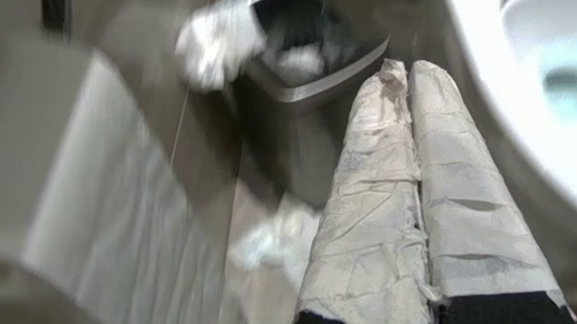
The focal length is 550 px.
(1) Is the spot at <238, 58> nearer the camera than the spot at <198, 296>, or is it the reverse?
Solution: spot at <198, 296>
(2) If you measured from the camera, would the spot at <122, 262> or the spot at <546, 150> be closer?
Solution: spot at <122, 262>
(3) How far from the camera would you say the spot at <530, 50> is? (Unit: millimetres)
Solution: 646
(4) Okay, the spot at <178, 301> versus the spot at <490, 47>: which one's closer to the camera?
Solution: spot at <178, 301>
